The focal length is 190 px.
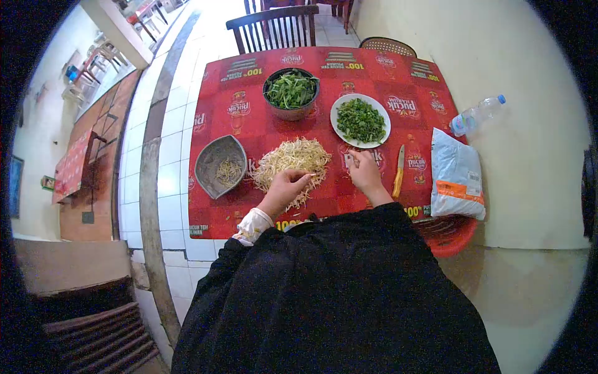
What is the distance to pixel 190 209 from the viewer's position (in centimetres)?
60.6

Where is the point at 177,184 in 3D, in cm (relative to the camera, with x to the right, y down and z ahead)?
(-105.9, -7.0, 134.9)

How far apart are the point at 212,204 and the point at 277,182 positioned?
33.7 cm

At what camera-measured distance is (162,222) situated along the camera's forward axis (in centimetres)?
129.5

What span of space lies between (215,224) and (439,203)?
2.597ft

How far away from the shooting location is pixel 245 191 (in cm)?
61.8

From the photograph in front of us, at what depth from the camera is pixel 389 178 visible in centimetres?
61.5

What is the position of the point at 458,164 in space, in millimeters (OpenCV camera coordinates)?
(562, -105, 524)

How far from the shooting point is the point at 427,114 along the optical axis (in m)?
0.65

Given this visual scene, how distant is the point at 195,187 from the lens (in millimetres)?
617

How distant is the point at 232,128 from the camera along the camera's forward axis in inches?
24.94

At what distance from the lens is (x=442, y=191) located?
0.54 metres

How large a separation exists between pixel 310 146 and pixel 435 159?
1.524 ft

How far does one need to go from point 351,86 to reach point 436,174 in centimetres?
46.4

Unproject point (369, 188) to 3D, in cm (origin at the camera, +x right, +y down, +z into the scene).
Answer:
(15.2, -1.0, 42.5)

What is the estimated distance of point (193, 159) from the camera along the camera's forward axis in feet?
2.04
